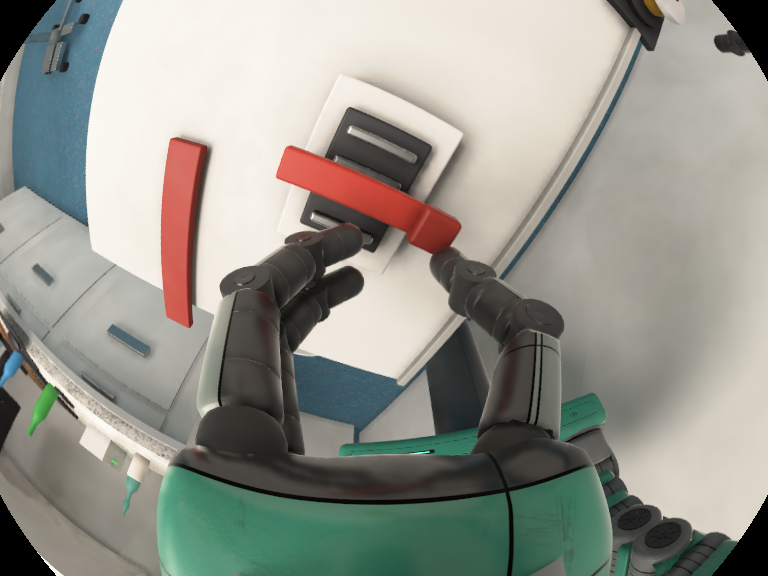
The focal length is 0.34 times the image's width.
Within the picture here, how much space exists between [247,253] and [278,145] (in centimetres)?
9.4

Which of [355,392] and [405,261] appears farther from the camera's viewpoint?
[355,392]

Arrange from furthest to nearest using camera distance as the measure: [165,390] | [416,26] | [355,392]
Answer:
[355,392], [165,390], [416,26]

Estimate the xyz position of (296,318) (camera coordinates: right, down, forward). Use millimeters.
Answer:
(-34, 12, 98)

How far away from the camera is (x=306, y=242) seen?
9.8 cm

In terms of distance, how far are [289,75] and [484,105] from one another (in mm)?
131

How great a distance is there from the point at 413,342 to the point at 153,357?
43.18 inches

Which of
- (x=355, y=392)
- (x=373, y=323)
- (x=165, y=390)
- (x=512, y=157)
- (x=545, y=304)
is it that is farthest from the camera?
(x=355, y=392)

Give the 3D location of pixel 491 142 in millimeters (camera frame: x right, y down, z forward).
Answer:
(75, -101, 153)

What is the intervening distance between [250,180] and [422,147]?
0.125m

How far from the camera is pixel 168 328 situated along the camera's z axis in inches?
34.49

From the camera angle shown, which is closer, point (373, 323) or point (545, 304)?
point (545, 304)

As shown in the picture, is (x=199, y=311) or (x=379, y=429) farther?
(x=379, y=429)

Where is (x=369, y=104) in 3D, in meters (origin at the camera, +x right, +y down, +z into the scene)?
(-0.008, -0.101, 0.121)

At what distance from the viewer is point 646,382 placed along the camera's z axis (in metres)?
0.410

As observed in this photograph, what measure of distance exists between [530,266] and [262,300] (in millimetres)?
1184

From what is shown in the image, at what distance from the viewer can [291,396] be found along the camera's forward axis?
0.236 feet

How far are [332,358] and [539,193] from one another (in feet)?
0.834

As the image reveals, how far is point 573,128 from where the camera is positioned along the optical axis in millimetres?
139

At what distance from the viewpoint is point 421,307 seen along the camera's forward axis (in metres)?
0.235

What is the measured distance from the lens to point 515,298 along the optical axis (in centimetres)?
8.9

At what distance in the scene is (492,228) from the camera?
19.1 cm

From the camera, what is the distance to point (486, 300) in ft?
0.304
